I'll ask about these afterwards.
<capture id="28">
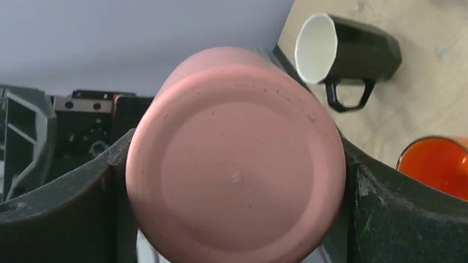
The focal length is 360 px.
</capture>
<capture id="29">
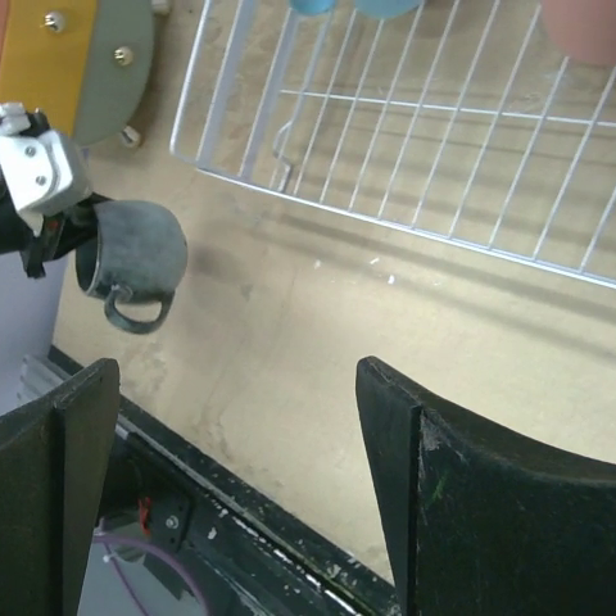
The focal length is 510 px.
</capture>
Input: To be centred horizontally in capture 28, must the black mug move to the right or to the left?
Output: left
